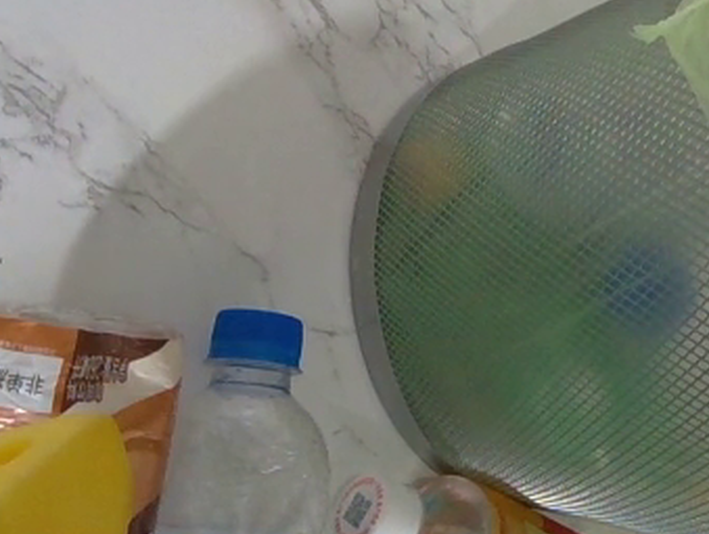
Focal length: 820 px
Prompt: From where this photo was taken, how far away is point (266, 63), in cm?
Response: approximately 32.8 cm

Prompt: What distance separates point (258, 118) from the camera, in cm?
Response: approximately 32.4 cm

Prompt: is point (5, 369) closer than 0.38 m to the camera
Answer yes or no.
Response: yes

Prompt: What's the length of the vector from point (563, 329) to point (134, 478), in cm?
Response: approximately 13.0 cm

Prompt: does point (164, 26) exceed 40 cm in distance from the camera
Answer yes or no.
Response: no

